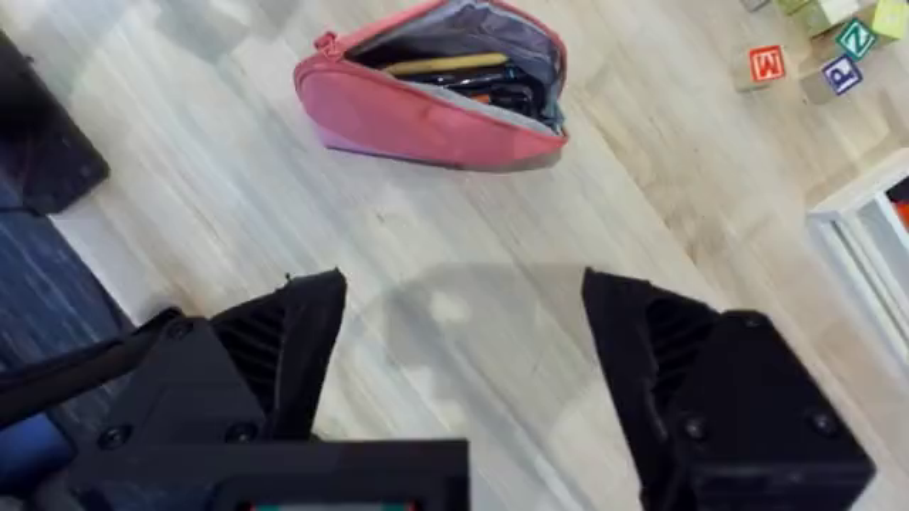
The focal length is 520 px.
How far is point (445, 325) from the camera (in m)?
0.49
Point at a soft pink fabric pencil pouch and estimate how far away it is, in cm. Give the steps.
Pixel: (384, 115)
Edge pixels: (296, 85), (563, 85)
Apparent size = 563 − 296 = 267 px
Actual size ≈ 22.1 cm
Distance from the camera = focal length × actual size / apparent size = 520 × 22.1 / 267 = 43.0 cm
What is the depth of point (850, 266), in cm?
49.1
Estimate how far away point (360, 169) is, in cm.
48.0
